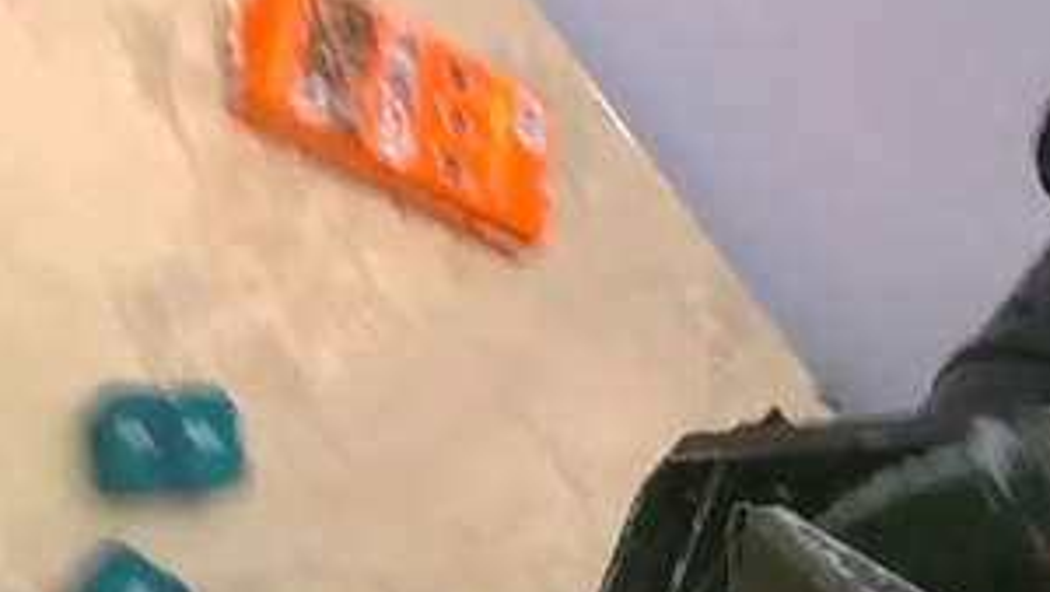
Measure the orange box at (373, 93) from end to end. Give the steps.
Actual size ≈ 18.7 cm
Opposite edges: (231, 22), (550, 182)
Size in the image = sqrt((550 - 231)^2 + (182 - 22)^2) = 357 px
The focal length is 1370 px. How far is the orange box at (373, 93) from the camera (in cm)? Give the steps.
Distance from the camera = focal length * actual size / size in the image = 1370 * 18.7 / 357 = 71.8 cm
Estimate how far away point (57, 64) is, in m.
0.601
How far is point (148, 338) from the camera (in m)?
0.562
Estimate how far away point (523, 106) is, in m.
0.742
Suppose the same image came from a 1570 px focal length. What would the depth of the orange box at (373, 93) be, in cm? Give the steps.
Distance from the camera = focal length * actual size / size in the image = 1570 * 18.7 / 357 = 82.2 cm
